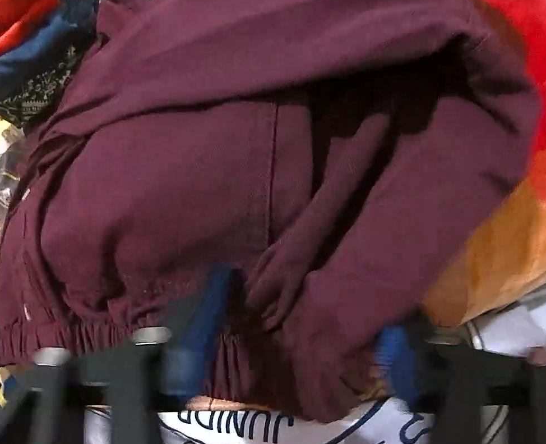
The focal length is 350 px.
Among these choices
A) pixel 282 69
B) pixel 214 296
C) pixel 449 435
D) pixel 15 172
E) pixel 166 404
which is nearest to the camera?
pixel 449 435

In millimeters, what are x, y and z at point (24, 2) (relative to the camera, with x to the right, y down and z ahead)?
(-340, -276, 300)

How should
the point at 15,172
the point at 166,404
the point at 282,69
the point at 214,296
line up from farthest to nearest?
the point at 15,172 > the point at 282,69 > the point at 214,296 > the point at 166,404

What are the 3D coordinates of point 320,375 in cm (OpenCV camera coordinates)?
(1.5, 5.1, 10.6)

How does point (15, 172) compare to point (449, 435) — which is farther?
point (15, 172)

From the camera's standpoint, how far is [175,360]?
7.2 cm

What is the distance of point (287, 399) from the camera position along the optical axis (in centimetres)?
11.5

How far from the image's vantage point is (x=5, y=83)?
366mm

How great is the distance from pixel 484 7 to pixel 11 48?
0.539 metres

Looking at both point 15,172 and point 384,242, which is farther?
point 15,172

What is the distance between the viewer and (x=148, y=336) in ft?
0.263

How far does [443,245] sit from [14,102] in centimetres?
60.1

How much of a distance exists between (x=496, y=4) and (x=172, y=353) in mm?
223

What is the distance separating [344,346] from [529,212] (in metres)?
0.103

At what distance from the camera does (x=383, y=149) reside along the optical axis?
0.356ft

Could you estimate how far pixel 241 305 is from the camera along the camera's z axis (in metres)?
0.113

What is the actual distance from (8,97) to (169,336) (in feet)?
1.817

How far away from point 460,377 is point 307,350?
5.5cm

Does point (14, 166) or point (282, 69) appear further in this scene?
point (14, 166)

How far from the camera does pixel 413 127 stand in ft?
0.351

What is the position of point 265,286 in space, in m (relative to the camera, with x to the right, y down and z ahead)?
(-0.002, 0.021, 0.112)

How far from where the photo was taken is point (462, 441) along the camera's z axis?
0.154ft

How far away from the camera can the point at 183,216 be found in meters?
0.124
